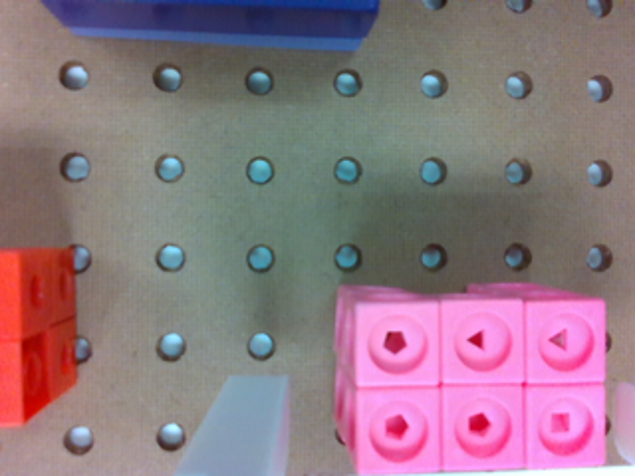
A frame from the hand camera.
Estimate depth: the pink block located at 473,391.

141 mm

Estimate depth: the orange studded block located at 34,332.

140 mm

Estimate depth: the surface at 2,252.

131 mm

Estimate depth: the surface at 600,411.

144 mm

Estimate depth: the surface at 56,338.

155 mm

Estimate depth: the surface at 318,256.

176 mm

